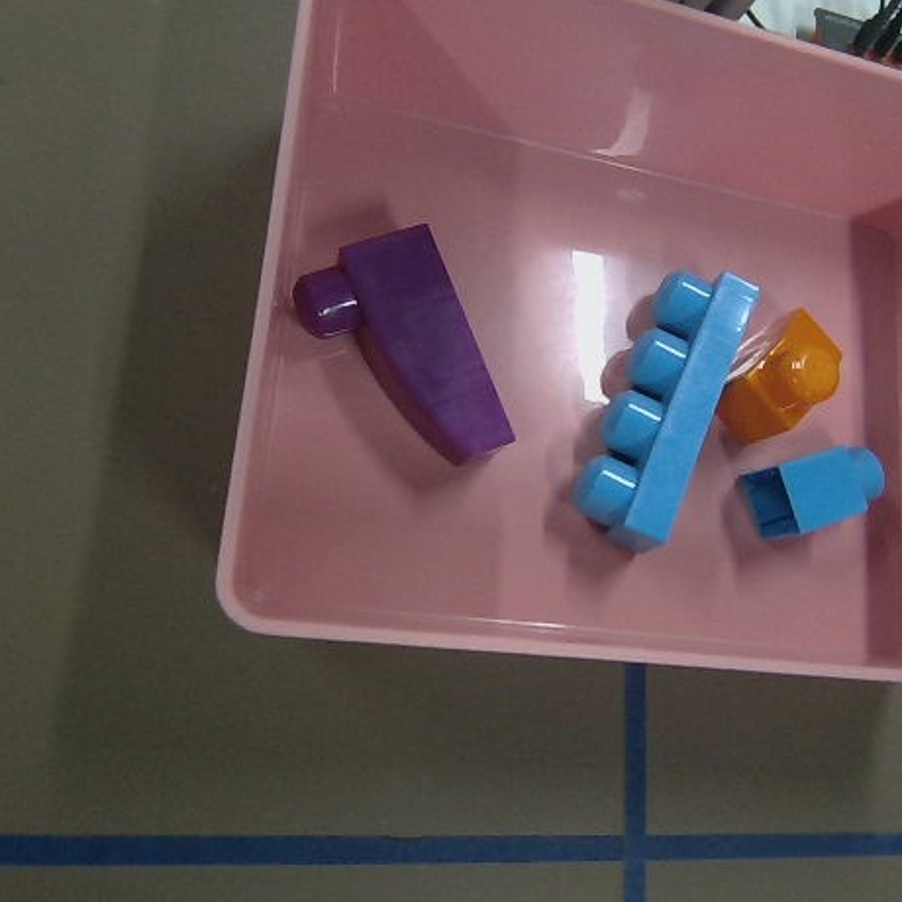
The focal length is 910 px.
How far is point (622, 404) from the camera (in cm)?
38.2
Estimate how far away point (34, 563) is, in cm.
32.8
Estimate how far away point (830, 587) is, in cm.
42.1
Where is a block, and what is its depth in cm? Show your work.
Pixel: (630, 489)
Edge pixels: (612, 539), (708, 284)
Size in the image = √((708 - 612)² + (539 - 284)²) = 272 px
True size ≈ 12.0 cm
Distance = focal length × true size / size in the image = 910 × 12.0 / 272 = 40.1 cm
